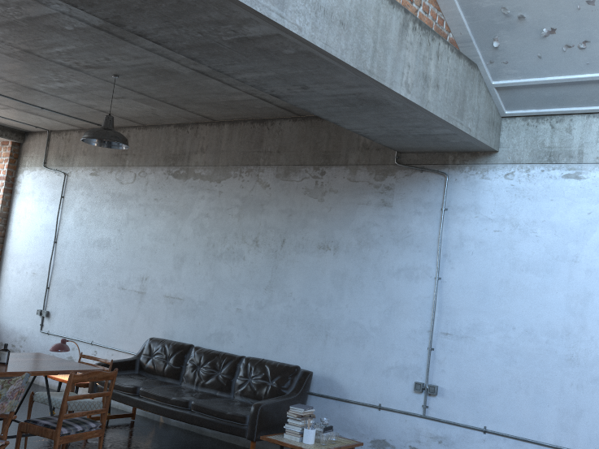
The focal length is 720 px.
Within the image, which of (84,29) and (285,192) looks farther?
(285,192)

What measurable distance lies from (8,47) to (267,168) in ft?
10.4

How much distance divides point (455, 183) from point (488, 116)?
793 millimetres

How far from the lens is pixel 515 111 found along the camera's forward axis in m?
6.89

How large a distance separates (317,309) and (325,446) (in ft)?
5.48

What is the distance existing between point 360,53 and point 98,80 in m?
4.08

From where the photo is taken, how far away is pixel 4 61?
768 centimetres

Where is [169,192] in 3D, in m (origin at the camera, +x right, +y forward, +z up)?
(-1.75, 9.73, 0.44)

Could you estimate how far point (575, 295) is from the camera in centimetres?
639

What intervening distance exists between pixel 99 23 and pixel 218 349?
14.1 ft

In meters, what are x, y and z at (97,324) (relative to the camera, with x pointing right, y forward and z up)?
(-2.83, 10.22, -1.40)

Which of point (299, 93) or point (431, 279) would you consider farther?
point (431, 279)

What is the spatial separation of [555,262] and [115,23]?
4327mm

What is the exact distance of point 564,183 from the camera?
6.58 metres

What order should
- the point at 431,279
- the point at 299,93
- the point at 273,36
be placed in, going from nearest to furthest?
the point at 273,36 < the point at 299,93 < the point at 431,279

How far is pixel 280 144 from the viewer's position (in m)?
8.68

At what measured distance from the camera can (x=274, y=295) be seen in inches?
331

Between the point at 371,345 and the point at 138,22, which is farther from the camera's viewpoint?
the point at 371,345

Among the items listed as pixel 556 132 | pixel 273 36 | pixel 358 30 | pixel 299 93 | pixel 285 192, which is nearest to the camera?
pixel 273 36

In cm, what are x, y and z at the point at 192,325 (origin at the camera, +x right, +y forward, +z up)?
(-135, 913, -126)

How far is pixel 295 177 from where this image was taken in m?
8.47

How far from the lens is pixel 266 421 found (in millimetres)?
7161

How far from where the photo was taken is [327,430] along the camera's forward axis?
7.14 m
